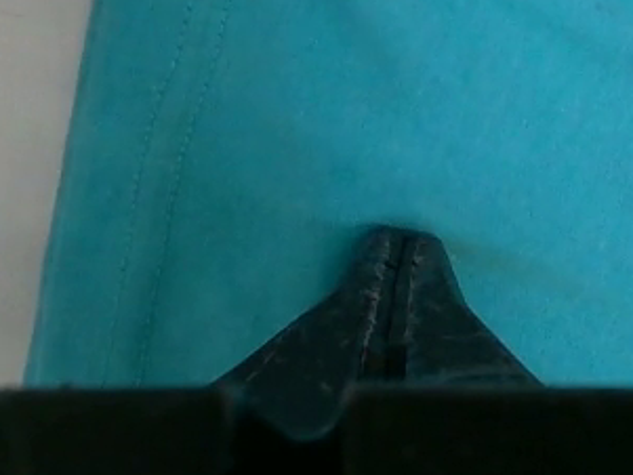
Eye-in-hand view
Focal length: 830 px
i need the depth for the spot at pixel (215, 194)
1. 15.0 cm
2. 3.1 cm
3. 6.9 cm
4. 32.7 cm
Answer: 1.
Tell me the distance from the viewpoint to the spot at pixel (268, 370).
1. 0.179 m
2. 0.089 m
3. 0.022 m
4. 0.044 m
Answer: 2.
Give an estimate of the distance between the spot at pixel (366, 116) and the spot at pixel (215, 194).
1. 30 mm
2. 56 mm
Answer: 1.
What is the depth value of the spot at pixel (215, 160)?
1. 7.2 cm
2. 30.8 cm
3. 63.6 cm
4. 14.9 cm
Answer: 4.
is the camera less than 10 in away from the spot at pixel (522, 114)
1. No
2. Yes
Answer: 2.
